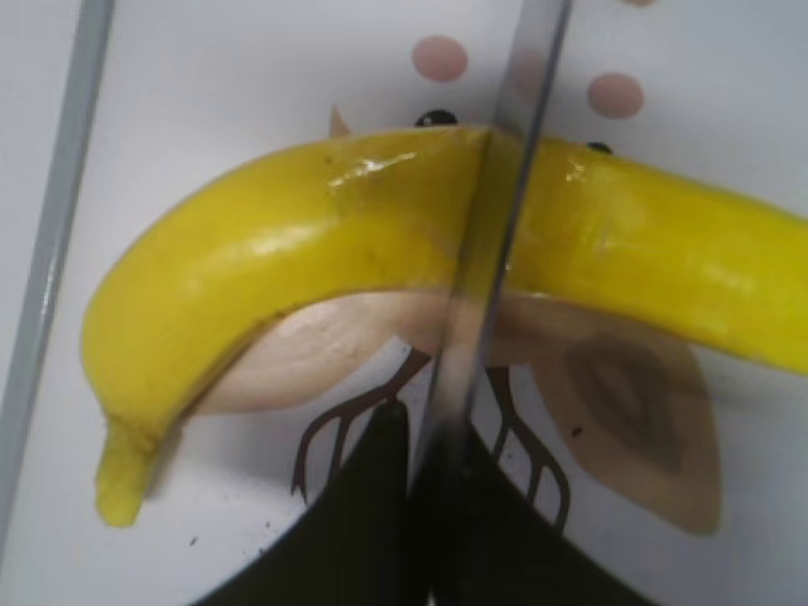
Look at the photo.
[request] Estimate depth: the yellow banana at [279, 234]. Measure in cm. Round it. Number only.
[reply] 11
